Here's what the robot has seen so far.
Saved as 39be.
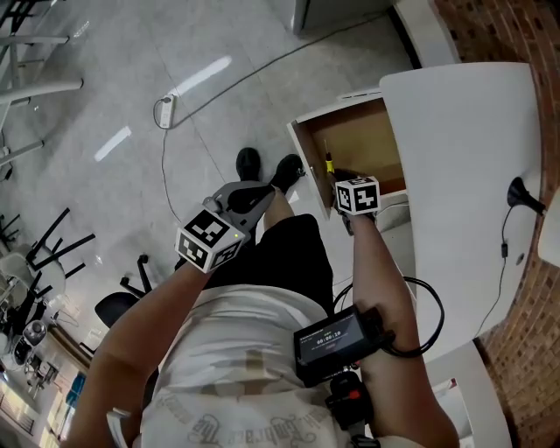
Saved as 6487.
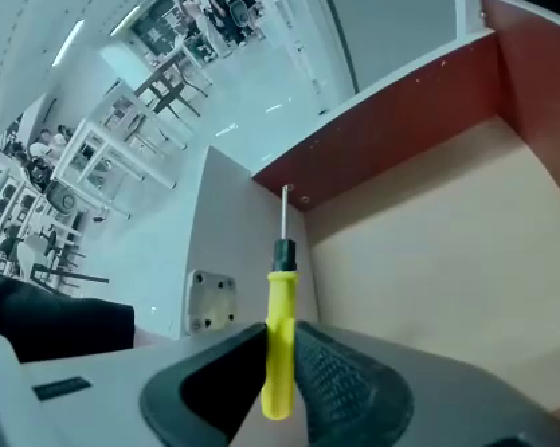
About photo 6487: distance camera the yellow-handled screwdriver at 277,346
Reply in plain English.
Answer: That's 10.8 cm.
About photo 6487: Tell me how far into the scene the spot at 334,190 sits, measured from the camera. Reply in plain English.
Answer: 24.8 cm or so.
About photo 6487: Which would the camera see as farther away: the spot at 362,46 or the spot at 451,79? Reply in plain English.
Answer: That would be the spot at 362,46.
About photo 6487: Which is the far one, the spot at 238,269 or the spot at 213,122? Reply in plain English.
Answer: The spot at 213,122 is the more distant one.
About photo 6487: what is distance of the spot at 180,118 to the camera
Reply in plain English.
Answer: It's 225.2 cm away.
